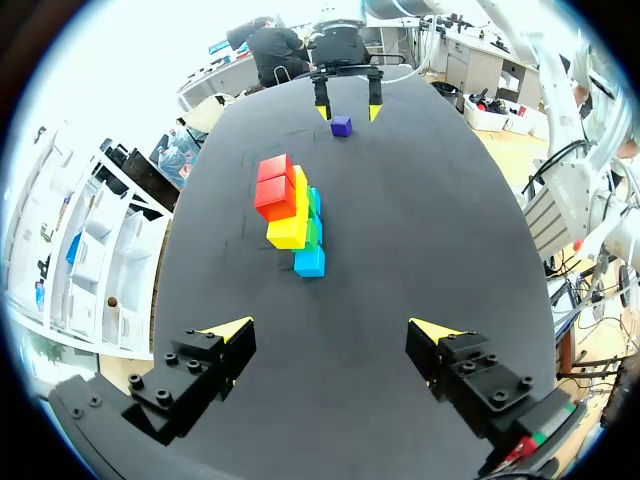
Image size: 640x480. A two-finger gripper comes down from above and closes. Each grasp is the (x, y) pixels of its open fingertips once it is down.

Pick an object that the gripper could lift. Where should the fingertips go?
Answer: [[329, 129], [355, 130]]

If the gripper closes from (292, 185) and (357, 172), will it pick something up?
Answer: No

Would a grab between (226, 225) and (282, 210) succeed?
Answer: No

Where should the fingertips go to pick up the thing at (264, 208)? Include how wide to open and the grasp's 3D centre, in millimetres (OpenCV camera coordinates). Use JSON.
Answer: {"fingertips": [[254, 212], [317, 195]], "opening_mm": 71, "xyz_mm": [-47, -42, 211]}

